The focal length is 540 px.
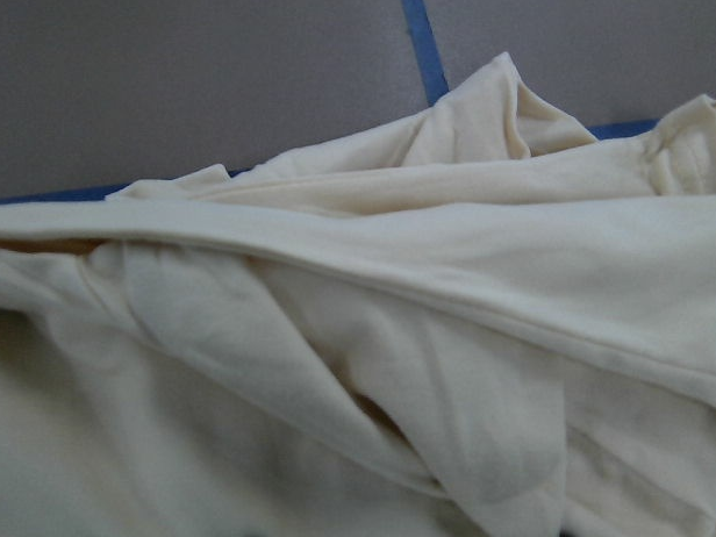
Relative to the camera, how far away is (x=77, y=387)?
17.1cm

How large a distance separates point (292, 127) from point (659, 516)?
184mm

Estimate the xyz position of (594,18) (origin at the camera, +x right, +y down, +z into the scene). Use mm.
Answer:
(107, -113, 240)

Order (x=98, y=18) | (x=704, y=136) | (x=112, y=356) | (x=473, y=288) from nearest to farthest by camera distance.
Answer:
(x=473, y=288)
(x=112, y=356)
(x=704, y=136)
(x=98, y=18)

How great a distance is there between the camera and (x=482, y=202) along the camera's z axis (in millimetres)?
190

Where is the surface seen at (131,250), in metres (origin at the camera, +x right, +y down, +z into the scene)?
(-0.062, -0.005, 0.147)

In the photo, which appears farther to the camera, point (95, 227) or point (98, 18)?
point (98, 18)

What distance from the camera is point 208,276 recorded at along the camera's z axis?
14.6 cm

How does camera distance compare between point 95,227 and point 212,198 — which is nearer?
point 95,227

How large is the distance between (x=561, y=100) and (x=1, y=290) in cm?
21.5

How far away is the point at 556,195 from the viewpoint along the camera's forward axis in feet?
0.62

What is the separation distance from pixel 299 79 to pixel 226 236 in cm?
10.5

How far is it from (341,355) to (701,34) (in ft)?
0.74

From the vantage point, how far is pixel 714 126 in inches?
7.74

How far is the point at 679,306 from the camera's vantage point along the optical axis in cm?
15.2

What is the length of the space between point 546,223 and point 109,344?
0.447 ft

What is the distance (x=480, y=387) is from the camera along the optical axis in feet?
0.48

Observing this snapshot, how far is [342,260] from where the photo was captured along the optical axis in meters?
0.14

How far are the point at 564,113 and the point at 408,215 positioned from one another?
90 mm

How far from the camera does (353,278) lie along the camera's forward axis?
5.70 inches

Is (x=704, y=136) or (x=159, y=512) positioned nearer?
(x=159, y=512)

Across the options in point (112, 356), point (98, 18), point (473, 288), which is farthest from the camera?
point (98, 18)

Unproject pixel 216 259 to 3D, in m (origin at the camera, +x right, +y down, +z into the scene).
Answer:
(-0.038, -0.002, 0.147)
